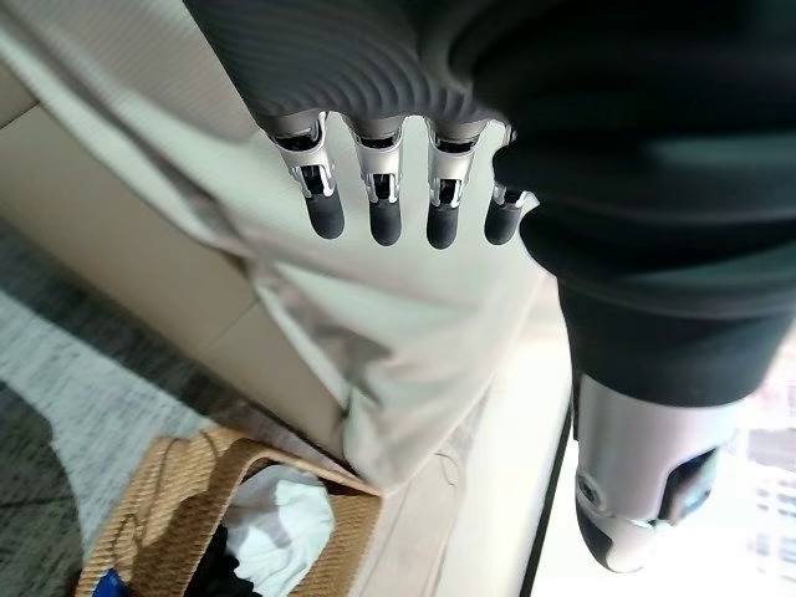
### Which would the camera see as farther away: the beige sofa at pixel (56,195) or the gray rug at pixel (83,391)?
The gray rug lies farther out.

